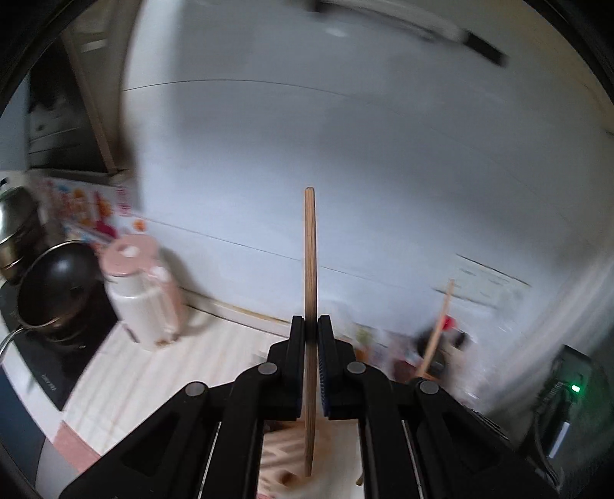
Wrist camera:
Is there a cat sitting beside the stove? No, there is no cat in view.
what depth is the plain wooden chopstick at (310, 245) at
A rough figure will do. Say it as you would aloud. five inches
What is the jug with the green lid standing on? The jug's lid is pink, not green, and it stands on a pale striped counter.
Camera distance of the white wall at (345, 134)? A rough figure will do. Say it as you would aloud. twelve inches
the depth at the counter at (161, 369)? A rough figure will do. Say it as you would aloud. sixteen inches
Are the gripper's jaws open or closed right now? Closed on a wooden stick
